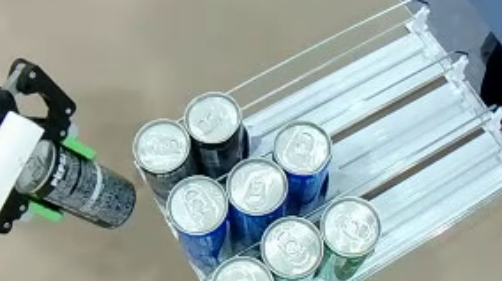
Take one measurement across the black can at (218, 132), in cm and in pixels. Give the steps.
Physical size ≈ 4.9 cm
Edges: (192, 143), (243, 123)
Size in pixels = √((243 - 192)² + (143 - 123)²) = 55 px
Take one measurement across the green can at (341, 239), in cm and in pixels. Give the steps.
Physical size ≈ 4.4 cm
Edges: (323, 239), (376, 241)
Size in pixels = √((376 - 323)² + (241 - 239)²) = 53 px
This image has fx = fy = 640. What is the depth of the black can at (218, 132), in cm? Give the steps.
Distance = focal length · physical size / size in pixels = 640 · 4.9 / 55 = 57.0 cm
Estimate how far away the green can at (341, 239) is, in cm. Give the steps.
Distance = focal length · physical size / size in pixels = 640 · 4.4 / 53 = 53.1 cm
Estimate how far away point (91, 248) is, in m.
0.657
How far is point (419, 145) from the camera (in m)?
0.696
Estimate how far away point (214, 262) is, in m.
0.617
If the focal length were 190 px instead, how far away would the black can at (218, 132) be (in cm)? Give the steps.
Distance = focal length · physical size / size in pixels = 190 · 4.9 / 55 = 16.9 cm
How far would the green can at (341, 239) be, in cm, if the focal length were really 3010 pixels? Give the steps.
Distance = focal length · physical size / size in pixels = 3010 · 4.4 / 53 = 249.9 cm
